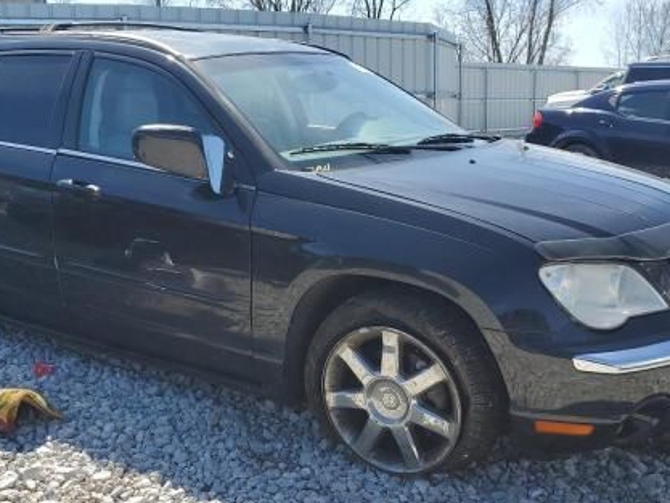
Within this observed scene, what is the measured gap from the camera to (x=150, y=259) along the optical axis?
3.85 metres

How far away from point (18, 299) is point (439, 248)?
7.96 feet

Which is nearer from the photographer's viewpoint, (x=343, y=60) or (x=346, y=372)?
(x=346, y=372)

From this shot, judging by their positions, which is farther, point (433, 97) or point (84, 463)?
point (433, 97)

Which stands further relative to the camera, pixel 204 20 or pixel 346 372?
pixel 204 20

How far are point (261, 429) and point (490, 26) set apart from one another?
137 ft

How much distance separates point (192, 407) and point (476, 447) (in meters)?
1.46

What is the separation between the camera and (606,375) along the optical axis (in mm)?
2976

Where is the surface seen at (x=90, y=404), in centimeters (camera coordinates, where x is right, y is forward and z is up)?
(-116, 416, -73)

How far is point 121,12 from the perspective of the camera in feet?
42.5

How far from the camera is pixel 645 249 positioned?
317 centimetres

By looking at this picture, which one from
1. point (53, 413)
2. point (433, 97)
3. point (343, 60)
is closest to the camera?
point (53, 413)

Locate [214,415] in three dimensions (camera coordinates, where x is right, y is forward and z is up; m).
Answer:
(-0.55, 4.02, -0.75)

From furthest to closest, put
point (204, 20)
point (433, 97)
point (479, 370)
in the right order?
point (433, 97) → point (204, 20) → point (479, 370)

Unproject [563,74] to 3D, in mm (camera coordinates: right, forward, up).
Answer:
(6637, 26172, 5137)

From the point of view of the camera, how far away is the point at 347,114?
423 cm

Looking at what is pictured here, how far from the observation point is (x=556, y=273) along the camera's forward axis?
3046 millimetres

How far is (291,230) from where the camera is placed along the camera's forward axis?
3457 mm

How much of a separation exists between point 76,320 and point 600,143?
7977 millimetres

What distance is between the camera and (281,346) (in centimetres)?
358

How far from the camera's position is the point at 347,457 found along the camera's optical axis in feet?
11.8

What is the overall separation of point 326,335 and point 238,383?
1.80 ft

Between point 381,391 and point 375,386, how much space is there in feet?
0.10
